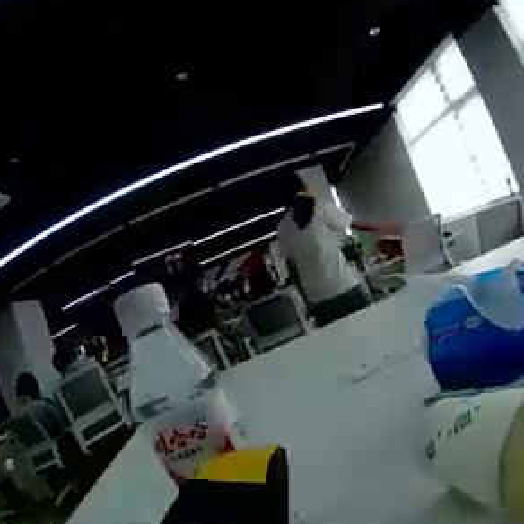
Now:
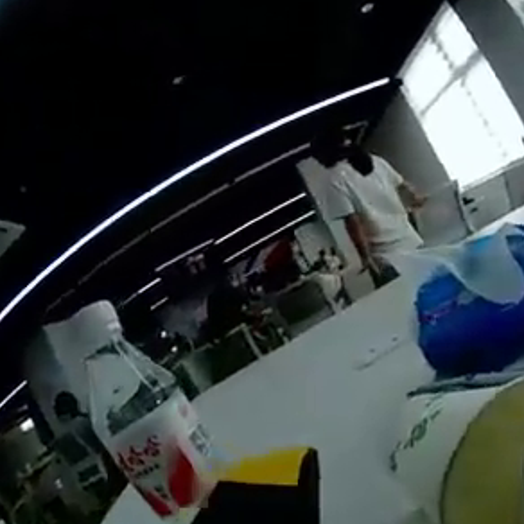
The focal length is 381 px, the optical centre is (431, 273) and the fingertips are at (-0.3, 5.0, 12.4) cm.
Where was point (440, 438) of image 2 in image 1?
[487, 426]
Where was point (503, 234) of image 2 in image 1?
[512, 269]
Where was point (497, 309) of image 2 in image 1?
[503, 334]
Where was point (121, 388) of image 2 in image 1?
[167, 369]
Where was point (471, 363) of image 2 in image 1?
[477, 379]
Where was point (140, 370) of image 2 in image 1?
[189, 355]
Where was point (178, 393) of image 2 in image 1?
[220, 382]
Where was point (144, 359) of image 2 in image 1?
[188, 345]
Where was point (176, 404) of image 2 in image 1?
[222, 392]
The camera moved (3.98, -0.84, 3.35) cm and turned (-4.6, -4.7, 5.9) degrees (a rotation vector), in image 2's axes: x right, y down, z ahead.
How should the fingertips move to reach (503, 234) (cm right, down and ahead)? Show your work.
Same point in image 1: (512, 269)
Lens distortion: small
With the camera's turn undone = (512, 269) rotated by (4.6, 4.7, -5.9) degrees = (543, 228)
Parallax in x = 543 - 503 = 40 px
Pixels from centre = 543 - 431 = 112 px
Depth = (focal length * move right - pixels from centre * move ahead) / parallax = (381 * 3.98 - 112 * 3.35) / 40 = (1516.38 - 375.2) / 40 = 1141.18 / 40 = 28.5 cm
Right of the camera = (x - centre x) * depth / focal length = (503 - 431) * 28.5 / 381 = 5.4 cm
Down from the camera = (y - centre y) * depth / focal length = (234 - 273) * 28.5 / 381 = -2.9 cm
Offset = (right, down, depth) - fingertips = (5.4, -2.9, 28.5) - (-0.3, 5.0, 12.4) = (5.7, -7.9, 16.1) cm
Would the fingertips close on that exact spot? no
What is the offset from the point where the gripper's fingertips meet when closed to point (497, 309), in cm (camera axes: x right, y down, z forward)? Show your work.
Same point in image 1: (503, 334)
Lens distortion: small
With the camera's turn undone = (503, 334) rotated by (4.6, 4.7, -5.9) degrees = (540, 294)
Parallax in x = 540 - 497 = 43 px
Pixels from centre = 540 - 431 = 109 px
Depth = (focal length * move right - pixels from centre * move ahead) / parallax = (381 * 3.98 - 109 * 3.35) / 43 = (1516.38 - 365.15) / 43 = 1151.23 / 43 = 26.8 cm
Right of the camera = (x - centre x) * depth / focal length = (497 - 431) * 26.8 / 381 = 4.6 cm
Down from the camera = (y - centre y) * depth / focal length = (309 - 273) * 26.8 / 381 = 2.5 cm
Offset = (right, down, depth) - fingertips = (4.6, 2.5, 26.8) - (-0.3, 5.0, 12.4) = (4.9, -2.5, 14.4) cm
Would the fingertips close on that exact spot? no
